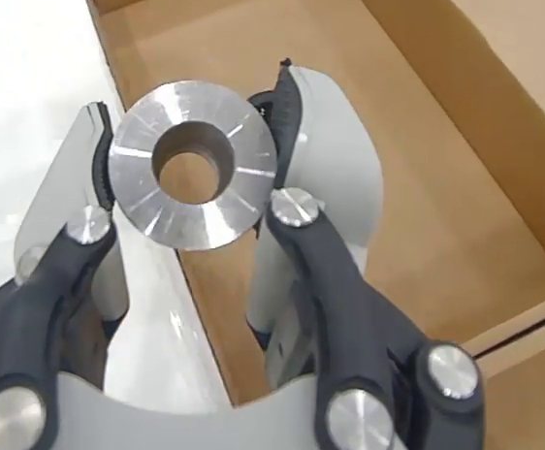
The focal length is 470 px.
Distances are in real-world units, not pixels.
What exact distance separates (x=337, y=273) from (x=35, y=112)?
1.031 feet

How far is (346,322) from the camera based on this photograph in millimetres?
78

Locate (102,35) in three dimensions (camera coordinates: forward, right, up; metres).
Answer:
(0.267, -0.109, 0.117)

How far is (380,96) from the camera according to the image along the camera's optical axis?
327mm

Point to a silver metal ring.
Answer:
[145,184]

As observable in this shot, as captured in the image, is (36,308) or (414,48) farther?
(414,48)

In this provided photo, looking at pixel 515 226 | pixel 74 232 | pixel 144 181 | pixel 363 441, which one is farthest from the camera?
pixel 515 226

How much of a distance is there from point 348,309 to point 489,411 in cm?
24.1

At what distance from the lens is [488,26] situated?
0.900 feet

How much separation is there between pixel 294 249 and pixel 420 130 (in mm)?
260

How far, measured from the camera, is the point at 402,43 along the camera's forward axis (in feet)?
1.083

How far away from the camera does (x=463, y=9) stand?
0.273 metres

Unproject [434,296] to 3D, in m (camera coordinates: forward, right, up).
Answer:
(0.296, 0.091, -0.040)

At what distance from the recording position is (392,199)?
0.309 meters

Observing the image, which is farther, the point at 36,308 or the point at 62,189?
the point at 62,189

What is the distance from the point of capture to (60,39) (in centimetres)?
33.7

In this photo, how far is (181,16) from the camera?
1.113 ft

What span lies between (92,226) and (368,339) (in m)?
0.052
